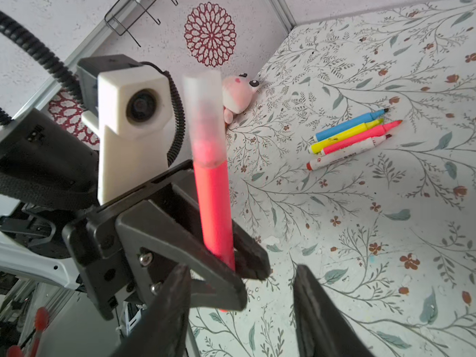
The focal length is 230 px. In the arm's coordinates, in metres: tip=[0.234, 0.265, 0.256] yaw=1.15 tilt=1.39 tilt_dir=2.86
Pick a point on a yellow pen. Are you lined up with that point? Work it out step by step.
Yellow pen: at (344, 136)
Spot straight below the gripper: below the image
Error right in the image: about 0.051 m
Error up in the image: about 0.264 m
Image right, in the arm's axes = (cos(yaw), sin(yaw)) = (cos(1.15), sin(1.15)) = (0.408, 0.913)
Image up, in the arm's axes = (-sin(yaw), cos(yaw)) = (-0.913, 0.408)
Move = error right * image right + error up * image up = 0.051 * (0.408, 0.913) + 0.264 * (-0.913, 0.408) = (-0.220, 0.154) m
Goal = tip + move = (0.234, 0.265) + (-0.220, 0.154) = (0.014, 0.419) m
Length of the move = sqrt((-0.220)^2 + 0.154^2) = 0.269 m
Lined up (within 0.02 m)? 0.269 >= 0.02, so no
